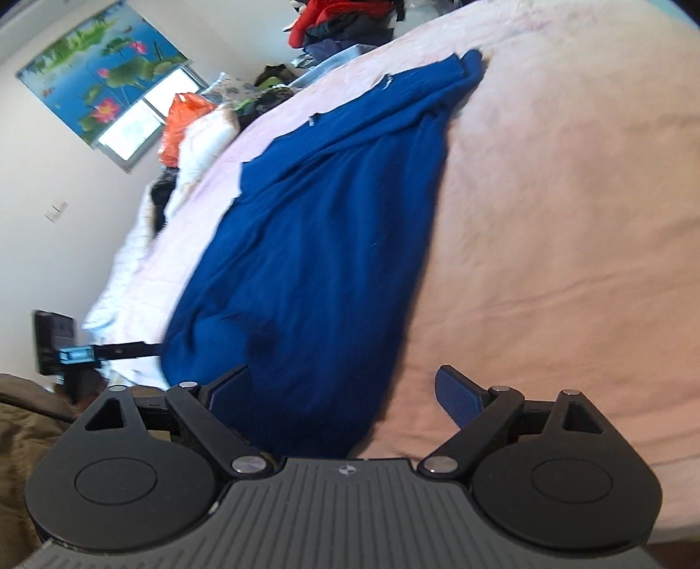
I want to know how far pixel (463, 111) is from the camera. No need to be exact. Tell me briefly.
Depth: 28 cm.
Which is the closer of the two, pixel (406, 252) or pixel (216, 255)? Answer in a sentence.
Pixel (406, 252) is closest.
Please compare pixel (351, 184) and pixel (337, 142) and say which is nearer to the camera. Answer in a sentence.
Pretty sure it's pixel (351, 184).
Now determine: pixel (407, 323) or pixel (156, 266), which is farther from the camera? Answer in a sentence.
It would be pixel (156, 266).
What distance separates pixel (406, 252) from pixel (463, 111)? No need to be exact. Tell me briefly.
~19 cm
